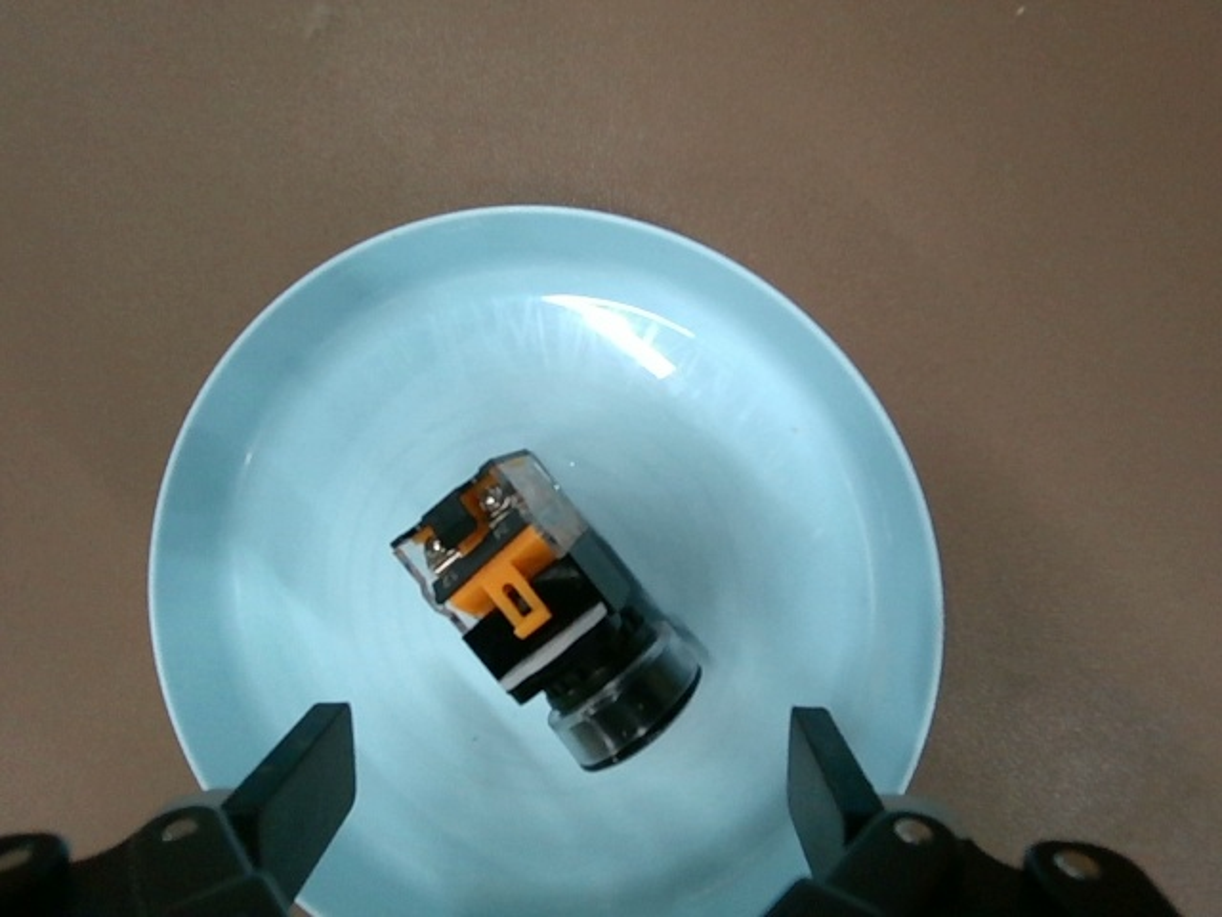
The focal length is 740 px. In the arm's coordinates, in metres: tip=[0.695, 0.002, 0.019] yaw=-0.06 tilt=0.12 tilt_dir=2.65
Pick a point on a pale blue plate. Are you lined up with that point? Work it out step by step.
Pale blue plate: at (707, 425)
Where the gripper would land: (570, 746)
Gap right in the image ≈ 0.031 m
Gap up in the image ≈ 0.071 m
Image right, in the arm's axes = (cos(yaw), sin(yaw)) = (cos(-0.06), sin(-0.06)) = (0.998, -0.060)
Image up, in the arm's axes = (-sin(yaw), cos(yaw)) = (0.060, 0.998)
Move = gap right · image right + gap up · image up = 0.031 · (0.998, -0.060) + 0.071 · (0.060, 0.998) = (0.035, 0.069) m
Goal = tip + move = (0.695, 0.002) + (0.035, 0.069) = (0.730, 0.071) m
Length of the move = √(0.035² + 0.069²) = 0.077 m
Lined up (within 0.02 m)? 0.077 ≥ 0.02, so no
